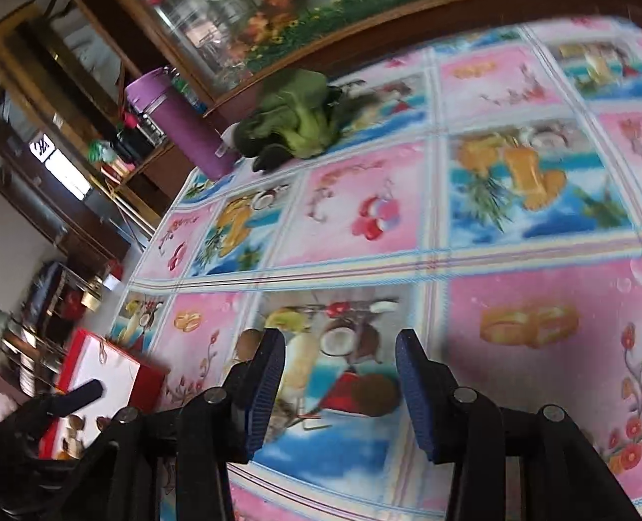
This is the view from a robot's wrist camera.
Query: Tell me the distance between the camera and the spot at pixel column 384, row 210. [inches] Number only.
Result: 8.9
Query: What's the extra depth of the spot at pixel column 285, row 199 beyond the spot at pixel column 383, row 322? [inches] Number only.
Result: 5.6
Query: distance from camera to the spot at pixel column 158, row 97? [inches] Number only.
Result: 14.3
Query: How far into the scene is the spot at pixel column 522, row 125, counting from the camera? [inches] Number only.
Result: 7.9
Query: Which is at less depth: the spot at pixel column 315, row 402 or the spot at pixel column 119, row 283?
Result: spot at pixel column 315, row 402
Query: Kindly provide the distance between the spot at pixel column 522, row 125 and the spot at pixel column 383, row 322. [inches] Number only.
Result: 7.9
